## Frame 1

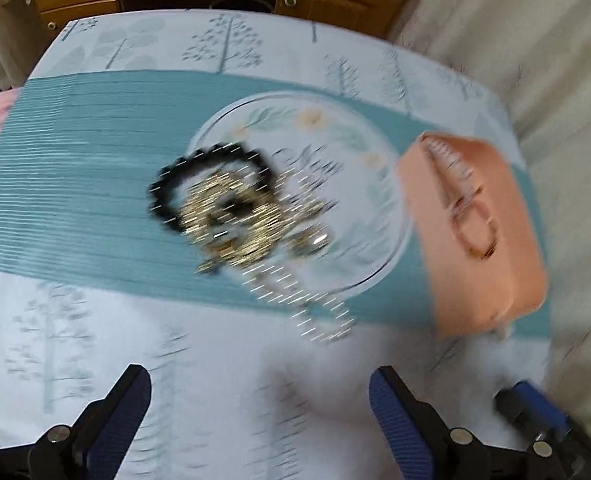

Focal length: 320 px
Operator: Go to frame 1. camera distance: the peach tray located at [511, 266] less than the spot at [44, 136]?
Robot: No
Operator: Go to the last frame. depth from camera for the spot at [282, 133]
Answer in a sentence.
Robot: The camera is separated from the spot at [282, 133] by 27.9 cm.
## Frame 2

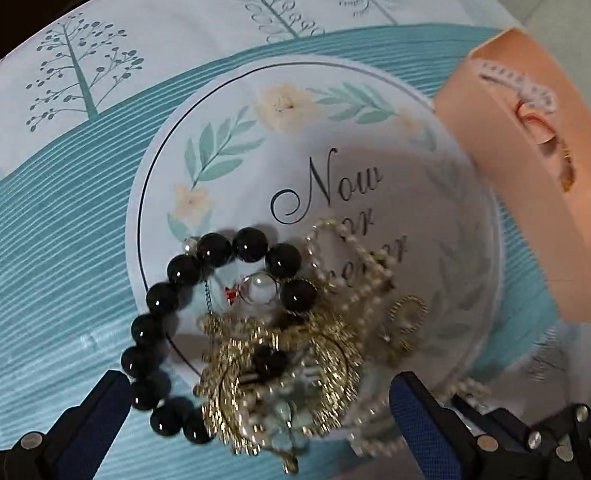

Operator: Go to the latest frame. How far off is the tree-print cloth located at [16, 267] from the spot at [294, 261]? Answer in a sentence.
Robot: A straight line from the spot at [294, 261] to the tree-print cloth located at [16, 267] would be 14.9 cm long.
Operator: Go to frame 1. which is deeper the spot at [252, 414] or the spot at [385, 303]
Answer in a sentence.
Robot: From the camera's viewpoint, the farther of the spot at [252, 414] and the spot at [385, 303] is the spot at [385, 303].
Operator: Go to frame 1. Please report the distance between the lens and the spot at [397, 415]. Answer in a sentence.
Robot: The camera sees the spot at [397, 415] at a depth of 8.5 cm.
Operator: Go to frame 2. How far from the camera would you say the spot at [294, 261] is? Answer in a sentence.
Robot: From where the picture was taken, the spot at [294, 261] is about 13.5 cm away.
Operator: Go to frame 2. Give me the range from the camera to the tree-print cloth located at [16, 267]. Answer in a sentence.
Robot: The distance between the lens and the tree-print cloth located at [16, 267] is 12.3 cm.
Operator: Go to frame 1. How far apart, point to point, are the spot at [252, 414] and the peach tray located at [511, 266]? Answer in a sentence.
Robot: The distance separating the spot at [252, 414] and the peach tray located at [511, 266] is roughly 30.2 cm.
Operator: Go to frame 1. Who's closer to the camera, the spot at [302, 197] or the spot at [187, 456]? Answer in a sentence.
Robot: Measured from the camera, the closer of the spot at [302, 197] and the spot at [187, 456] is the spot at [187, 456].
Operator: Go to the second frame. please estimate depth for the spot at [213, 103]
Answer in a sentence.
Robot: The camera is separated from the spot at [213, 103] by 15.3 cm.
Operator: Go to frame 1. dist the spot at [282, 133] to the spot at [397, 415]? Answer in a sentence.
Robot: The direct distance between the spot at [282, 133] and the spot at [397, 415] works out to 24.9 cm.
